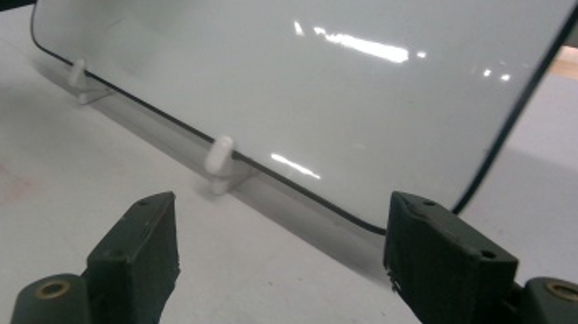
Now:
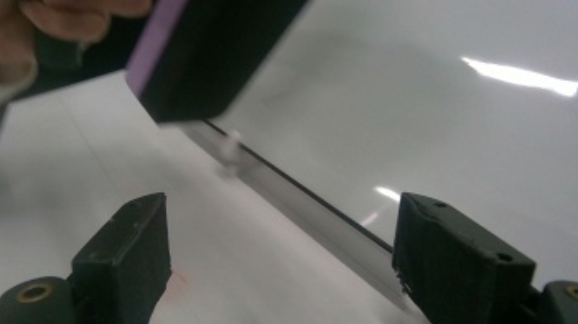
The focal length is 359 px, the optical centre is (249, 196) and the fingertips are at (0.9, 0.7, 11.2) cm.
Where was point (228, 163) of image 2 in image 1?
[75, 90]
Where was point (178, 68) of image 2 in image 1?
out of view
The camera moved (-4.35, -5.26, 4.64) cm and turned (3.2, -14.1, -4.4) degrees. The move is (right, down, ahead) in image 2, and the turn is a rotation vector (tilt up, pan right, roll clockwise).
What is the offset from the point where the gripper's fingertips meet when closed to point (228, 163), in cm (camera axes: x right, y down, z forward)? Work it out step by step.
In image 1: (75, 90)
Lens distortion: small
With the camera's turn undone = (75, 90) rotated by (-3.2, 14.1, 4.4) degrees = (183, 110)
Shift in y = 110 - 163 = -53 px
Pixels from centre = 110 - 196 = -86 px
Depth = (focal length * move down - pixels from centre * move ahead) / shift = (359 * (-5.26) - (-86) * 4.64) / (-53) = (-1888.34 - (-399.04)) / (-53) = -1489.3 / (-53) = 28.1 cm
Right of the camera = (x - centre x) * depth / focal length = (228 - 249) * 28.1 / 359 = -1.6 cm
Down from the camera = (y - centre y) * depth / focal length = (163 - 196) * 28.1 / 359 = -2.6 cm
Offset = (right, down, depth) - fingertips = (-1.6, -2.6, 28.1) - (0.9, 0.7, 11.2) = (-2.5, -3.3, 16.9) cm
Would the fingertips close on that exact spot? no
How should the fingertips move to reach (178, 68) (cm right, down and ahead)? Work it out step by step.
In image 1: out of view, so can't triangulate
Depth ≈ 14.5 cm
Right of the camera = (x - centre x) * depth / focal length = (178 - 249) * 14.5 / 359 = -2.9 cm
Down from the camera = (y - centre y) * depth / focal length = (68 - 196) * 14.5 / 359 = -5.2 cm
Offset = (right, down, depth) - fingertips = (-2.9, -5.2, 14.5) - (0.9, 0.7, 11.2) = (-3.8, -5.9, 3.3) cm
Would the fingertips close on that exact spot? no
